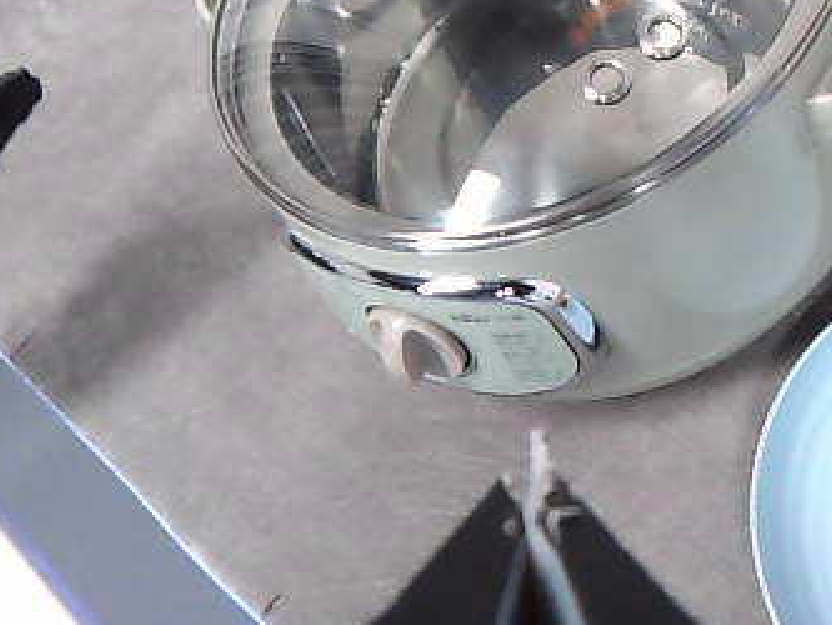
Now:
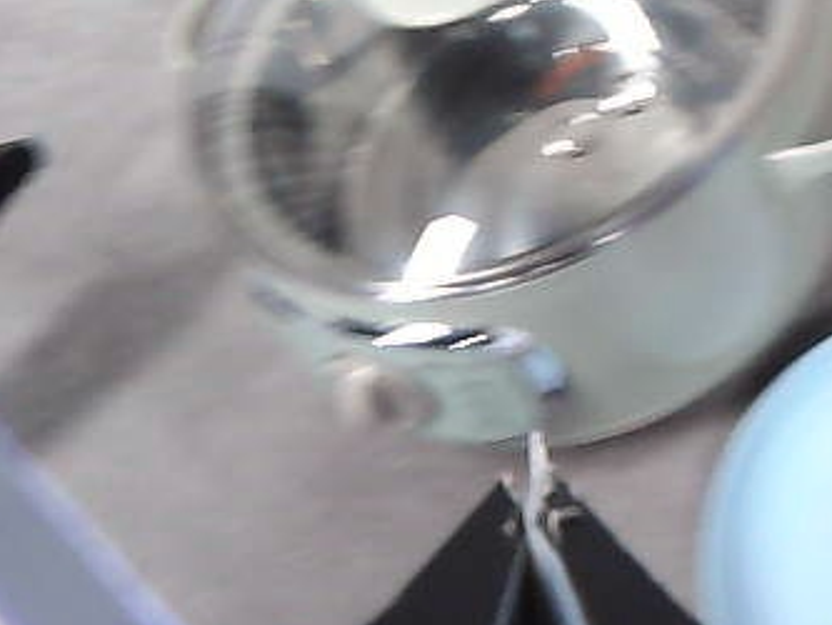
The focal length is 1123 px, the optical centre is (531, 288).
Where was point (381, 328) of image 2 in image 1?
[413, 281]
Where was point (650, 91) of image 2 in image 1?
[684, 37]
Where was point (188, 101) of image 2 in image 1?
[214, 56]
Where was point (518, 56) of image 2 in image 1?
[547, 4]
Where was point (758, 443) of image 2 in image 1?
[802, 396]
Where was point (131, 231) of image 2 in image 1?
[158, 190]
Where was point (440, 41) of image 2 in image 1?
out of view
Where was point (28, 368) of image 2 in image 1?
[60, 328]
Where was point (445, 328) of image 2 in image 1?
[479, 280]
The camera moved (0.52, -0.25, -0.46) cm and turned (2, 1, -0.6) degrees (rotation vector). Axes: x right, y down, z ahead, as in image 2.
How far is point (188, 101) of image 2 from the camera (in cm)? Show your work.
Same point in image 1: (214, 56)
Lens distortion: small
With the camera's turn undone = (214, 56) rotated by (-2, -1, 0.6) degrees = (197, 92)
Parallax in x = 197 - 188 = 9 px, too small to triangulate
Estimated depth: about 42.0 cm
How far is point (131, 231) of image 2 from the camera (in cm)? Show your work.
Same point in image 1: (158, 190)
Lens distortion: small
With the camera's turn undone = (158, 190) rotated by (-2, -1, 0.6) degrees = (138, 225)
Parallax in x = 138 - 131 = 7 px, too small to triangulate
Estimated depth: about 60.3 cm
